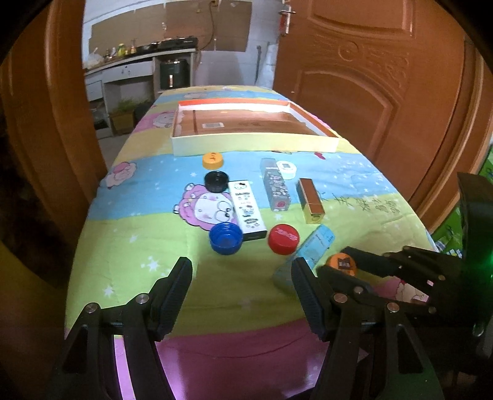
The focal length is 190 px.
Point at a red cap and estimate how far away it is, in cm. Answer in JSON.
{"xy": [283, 241], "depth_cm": 16.9}
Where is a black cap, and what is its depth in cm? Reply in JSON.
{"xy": [216, 181], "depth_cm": 22.2}
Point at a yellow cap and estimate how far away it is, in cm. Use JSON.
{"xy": [211, 160], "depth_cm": 25.0}
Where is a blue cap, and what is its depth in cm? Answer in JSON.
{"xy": [225, 235], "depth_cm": 17.3}
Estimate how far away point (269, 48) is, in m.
1.13
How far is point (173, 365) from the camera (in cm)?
9.4
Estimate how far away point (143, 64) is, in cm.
103.9
